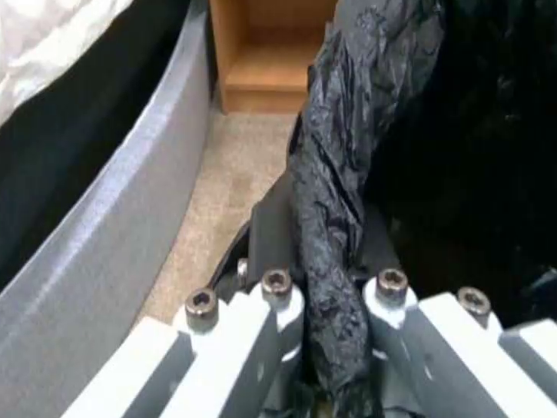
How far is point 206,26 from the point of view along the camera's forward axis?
35.41 inches

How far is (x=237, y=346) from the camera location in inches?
3.09

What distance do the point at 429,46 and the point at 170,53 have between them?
2.473 ft

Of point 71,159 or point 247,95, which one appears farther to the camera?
point 247,95

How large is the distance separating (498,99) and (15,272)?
0.512 m

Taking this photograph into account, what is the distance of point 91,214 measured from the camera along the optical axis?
1.672ft

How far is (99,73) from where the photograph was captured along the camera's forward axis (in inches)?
22.10

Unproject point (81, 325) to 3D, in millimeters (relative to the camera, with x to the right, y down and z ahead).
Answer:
(-260, 116, 496)

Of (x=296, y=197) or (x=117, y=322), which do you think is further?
(x=117, y=322)

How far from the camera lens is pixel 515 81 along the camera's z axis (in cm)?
16.5

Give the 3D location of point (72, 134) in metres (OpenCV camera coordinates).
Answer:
(-0.286, -0.078, 0.515)

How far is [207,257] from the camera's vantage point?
0.695 metres

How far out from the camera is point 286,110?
966 mm

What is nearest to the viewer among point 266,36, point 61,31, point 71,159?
point 61,31

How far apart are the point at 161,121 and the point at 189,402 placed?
0.629 meters

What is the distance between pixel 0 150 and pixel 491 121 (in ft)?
1.539

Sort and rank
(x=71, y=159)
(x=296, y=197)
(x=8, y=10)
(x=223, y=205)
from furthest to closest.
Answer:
(x=223, y=205)
(x=71, y=159)
(x=8, y=10)
(x=296, y=197)

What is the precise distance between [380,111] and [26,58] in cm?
41.6

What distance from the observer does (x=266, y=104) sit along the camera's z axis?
967mm

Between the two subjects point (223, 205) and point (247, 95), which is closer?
point (223, 205)

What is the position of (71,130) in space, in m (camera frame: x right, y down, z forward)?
(-0.287, -0.082, 0.515)

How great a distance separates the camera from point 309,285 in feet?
0.324

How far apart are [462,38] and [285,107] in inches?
32.58
